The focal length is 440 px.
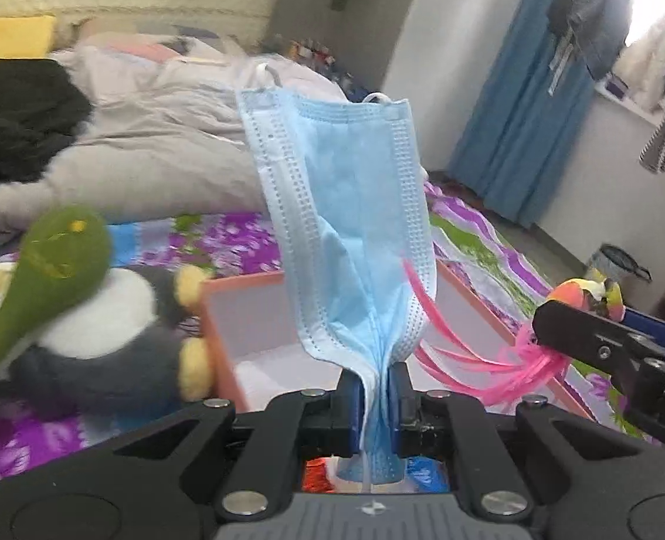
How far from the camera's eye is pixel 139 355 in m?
0.358

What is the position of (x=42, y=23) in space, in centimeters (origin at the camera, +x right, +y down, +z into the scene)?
(-109.4, -88.8, 115.5)

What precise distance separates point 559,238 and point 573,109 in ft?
2.406

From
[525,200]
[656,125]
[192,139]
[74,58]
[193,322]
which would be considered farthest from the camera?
[525,200]

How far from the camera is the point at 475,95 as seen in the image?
2.213m

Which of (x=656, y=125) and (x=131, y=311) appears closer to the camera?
(x=131, y=311)

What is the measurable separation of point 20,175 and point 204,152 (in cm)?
30.3

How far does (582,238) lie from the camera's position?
2.099m

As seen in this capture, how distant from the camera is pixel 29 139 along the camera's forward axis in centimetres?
54.7

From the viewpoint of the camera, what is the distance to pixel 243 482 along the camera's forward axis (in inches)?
2.60

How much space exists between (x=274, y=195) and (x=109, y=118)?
79.0cm

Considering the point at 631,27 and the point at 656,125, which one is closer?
the point at 631,27

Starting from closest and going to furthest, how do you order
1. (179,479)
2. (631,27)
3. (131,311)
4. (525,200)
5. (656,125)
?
(179,479)
(131,311)
(631,27)
(656,125)
(525,200)

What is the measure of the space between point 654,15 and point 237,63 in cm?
143.4

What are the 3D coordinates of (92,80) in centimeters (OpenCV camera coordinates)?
(-54.2, -41.3, 80.2)

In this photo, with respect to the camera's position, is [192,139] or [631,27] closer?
[192,139]

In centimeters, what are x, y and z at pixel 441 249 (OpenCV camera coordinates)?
(20.1, -3.8, 79.7)

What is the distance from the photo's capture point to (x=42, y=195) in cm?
50.1

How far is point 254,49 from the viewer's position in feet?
5.787

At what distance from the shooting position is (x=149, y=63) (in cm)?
97.8

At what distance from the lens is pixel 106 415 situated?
359mm

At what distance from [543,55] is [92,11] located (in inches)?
83.59

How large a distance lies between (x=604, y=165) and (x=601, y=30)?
1.055 meters
